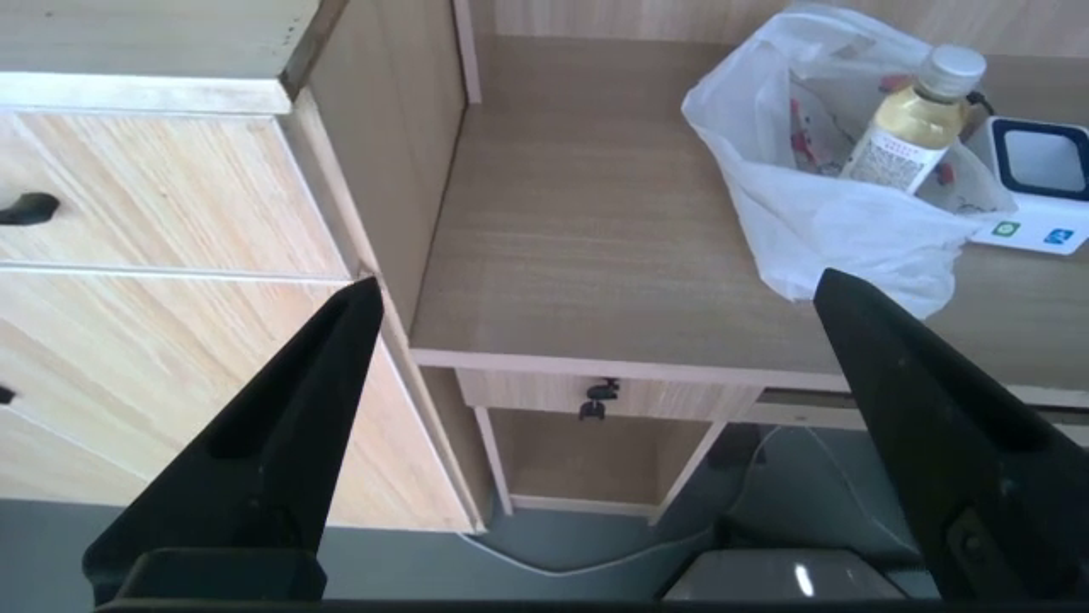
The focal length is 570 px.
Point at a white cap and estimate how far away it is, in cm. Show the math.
Position in the image: (955, 65)
Opposite edges: (925, 58), (976, 83)
Span in pixels = √((976 - 925)² + (83 - 58)²) = 57 px
Physical span ≈ 3.7 cm
Distance from the camera = focal length × physical span / span in pixels = 570 × 3.7 / 57 = 37.0 cm
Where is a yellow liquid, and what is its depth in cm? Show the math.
Position in the image: (924, 121)
Opposite edges: (880, 107), (962, 129)
Span in pixels = √((962 - 880)² + (129 - 107)²) = 85 px
Physical span ≈ 5.9 cm
Distance from the camera = focal length × physical span / span in pixels = 570 × 5.9 / 85 = 39.6 cm
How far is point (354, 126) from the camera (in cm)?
33.0
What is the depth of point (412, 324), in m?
0.48
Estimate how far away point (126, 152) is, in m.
0.29
